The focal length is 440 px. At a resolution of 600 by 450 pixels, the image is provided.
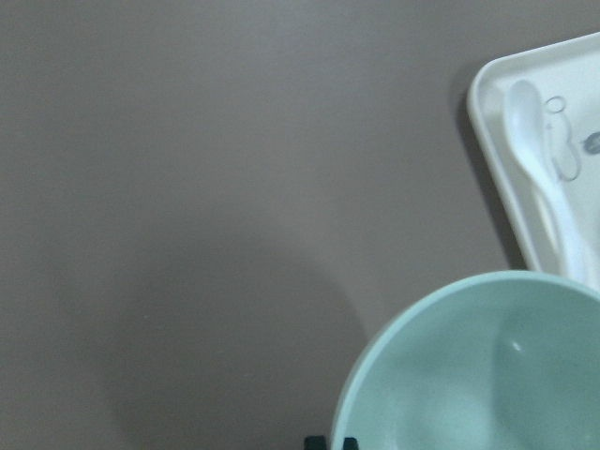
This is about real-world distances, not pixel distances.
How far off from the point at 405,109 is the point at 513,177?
89mm

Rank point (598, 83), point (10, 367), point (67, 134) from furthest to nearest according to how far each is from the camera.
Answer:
point (598, 83)
point (67, 134)
point (10, 367)

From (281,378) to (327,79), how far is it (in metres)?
0.19

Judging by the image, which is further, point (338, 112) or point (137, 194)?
point (338, 112)

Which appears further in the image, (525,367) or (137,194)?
(137,194)

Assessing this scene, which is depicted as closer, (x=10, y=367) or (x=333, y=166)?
(x=10, y=367)

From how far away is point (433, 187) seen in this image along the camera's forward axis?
0.29m

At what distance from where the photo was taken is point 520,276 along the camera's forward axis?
0.572ft

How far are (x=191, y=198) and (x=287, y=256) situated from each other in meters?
0.07

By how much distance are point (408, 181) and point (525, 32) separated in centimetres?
15.7

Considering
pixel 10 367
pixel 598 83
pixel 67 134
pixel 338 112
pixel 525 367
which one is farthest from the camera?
pixel 598 83

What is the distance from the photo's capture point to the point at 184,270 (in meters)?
0.25

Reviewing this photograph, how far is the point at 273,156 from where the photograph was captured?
0.884 ft

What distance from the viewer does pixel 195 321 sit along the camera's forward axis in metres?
0.24

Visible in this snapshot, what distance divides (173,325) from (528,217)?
0.24 meters

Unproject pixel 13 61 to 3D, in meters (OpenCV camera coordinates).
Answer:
(-0.164, -0.095, 0.248)

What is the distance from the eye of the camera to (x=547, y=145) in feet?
1.01

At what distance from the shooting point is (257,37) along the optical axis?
0.923ft

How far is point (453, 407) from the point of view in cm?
19.8

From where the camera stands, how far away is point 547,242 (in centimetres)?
29.7

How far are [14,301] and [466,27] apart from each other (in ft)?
1.11

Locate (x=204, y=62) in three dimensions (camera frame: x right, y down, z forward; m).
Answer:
(-0.059, -0.103, 0.271)

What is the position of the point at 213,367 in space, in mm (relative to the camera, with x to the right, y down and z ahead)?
(-48, 78, 241)
